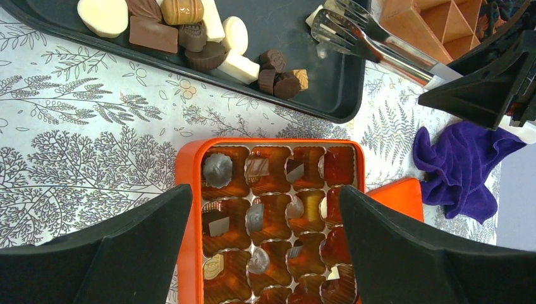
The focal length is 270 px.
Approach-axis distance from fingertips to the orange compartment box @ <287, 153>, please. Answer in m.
The approach-axis offset between the TCP and the orange compartment box @ <287, 153> is 0.081 m.
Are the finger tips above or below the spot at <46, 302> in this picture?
The finger tips appear above the spot at <46, 302> in the picture.
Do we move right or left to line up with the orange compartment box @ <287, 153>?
To center on the orange compartment box @ <287, 153>, the arm must translate right.
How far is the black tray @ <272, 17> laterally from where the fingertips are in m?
Measured left/right from the fingertips, the black tray sits 0.006 m to the right.
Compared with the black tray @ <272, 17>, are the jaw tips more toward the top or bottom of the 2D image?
The jaw tips are closer to the bottom edge than the black tray @ <272, 17>.
